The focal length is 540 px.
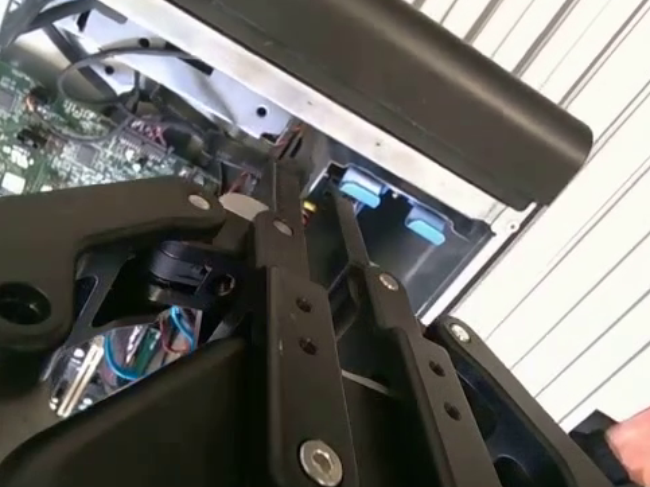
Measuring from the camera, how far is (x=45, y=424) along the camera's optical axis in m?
0.07

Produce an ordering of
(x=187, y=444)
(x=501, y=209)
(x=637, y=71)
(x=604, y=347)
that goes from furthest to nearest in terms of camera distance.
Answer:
(x=604, y=347), (x=637, y=71), (x=501, y=209), (x=187, y=444)

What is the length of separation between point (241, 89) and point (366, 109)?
0.290ft

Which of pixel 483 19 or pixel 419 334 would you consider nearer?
pixel 419 334

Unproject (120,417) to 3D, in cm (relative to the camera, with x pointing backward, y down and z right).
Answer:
(-6.6, 2.2, -2.6)

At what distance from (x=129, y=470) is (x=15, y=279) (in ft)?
0.10

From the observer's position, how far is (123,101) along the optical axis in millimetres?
322

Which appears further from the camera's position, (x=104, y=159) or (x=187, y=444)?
(x=104, y=159)

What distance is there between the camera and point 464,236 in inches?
8.82

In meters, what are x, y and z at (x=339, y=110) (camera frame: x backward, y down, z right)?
(-0.182, -0.045, 0.005)

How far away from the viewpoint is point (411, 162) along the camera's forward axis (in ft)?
0.63

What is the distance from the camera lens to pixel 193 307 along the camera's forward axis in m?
0.11

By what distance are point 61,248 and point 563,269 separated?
1.306 feet

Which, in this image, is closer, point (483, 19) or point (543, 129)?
point (543, 129)

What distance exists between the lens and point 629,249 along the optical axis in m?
0.40

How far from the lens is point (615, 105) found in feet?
1.15

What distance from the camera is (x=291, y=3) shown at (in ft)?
0.54

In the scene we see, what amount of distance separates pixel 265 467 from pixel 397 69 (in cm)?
14.4

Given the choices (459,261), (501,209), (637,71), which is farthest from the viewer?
(637,71)

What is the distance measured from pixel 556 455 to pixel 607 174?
0.33m

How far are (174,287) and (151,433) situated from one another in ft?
0.14

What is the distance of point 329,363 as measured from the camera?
84 mm

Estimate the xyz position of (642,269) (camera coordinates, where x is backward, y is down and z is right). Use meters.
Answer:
(-0.413, 0.019, 0.236)
